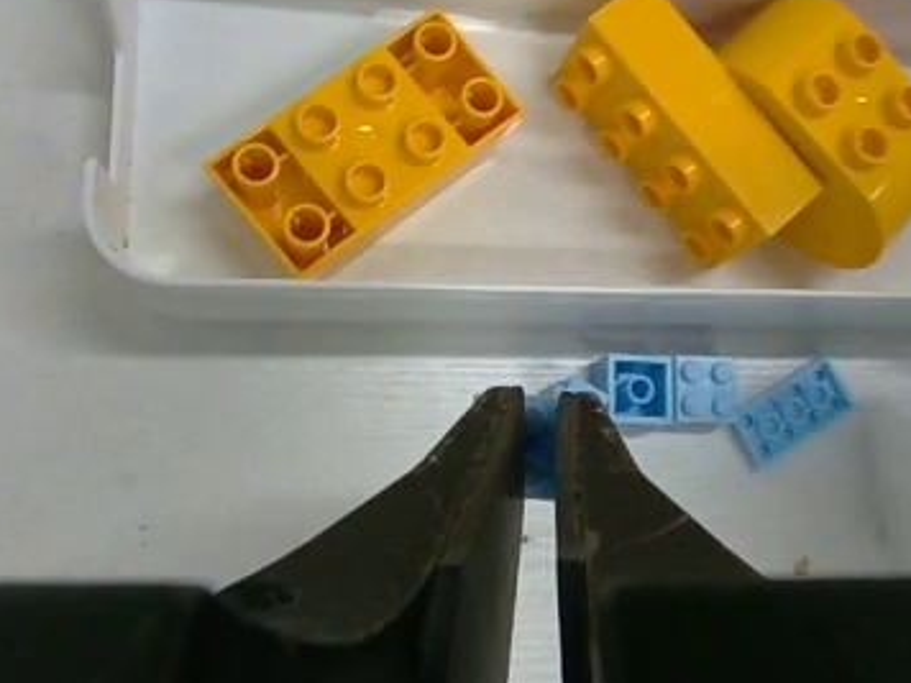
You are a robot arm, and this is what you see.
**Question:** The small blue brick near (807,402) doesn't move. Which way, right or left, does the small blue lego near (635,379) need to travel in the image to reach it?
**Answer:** right

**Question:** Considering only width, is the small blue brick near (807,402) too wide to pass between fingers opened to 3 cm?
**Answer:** no

